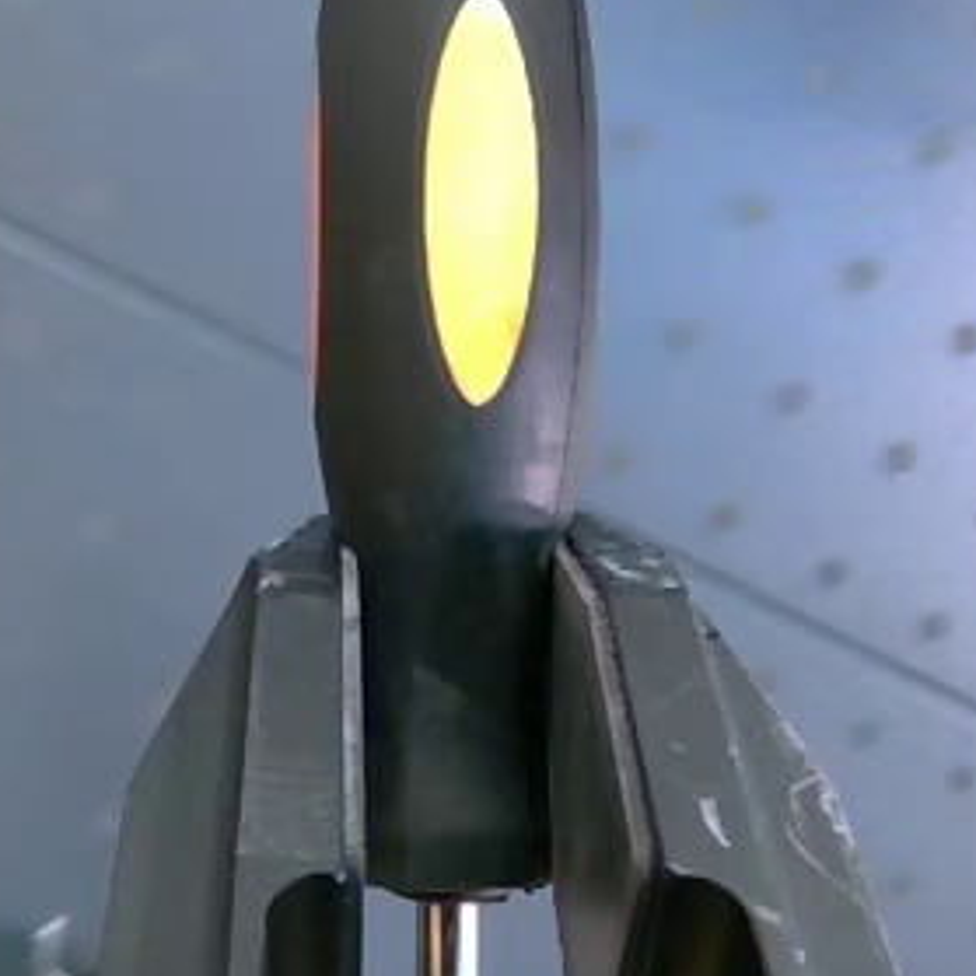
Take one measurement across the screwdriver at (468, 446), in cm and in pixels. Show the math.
Physical size ~ 2.1 cm
Edges: (320, 444), (575, 449)
Size in the image = sqrt((575 - 320)**2 + (449 - 444)**2) = 255 px
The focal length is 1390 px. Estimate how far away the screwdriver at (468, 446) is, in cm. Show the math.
Depth = focal length * physical size / size in the image = 1390 * 2.1 / 255 = 11.4 cm
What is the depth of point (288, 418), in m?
0.237
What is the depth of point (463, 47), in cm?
11.1
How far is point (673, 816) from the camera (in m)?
0.084
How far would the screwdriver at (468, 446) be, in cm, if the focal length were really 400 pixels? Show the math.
Depth = focal length * physical size / size in the image = 400 * 2.1 / 255 = 3.3 cm
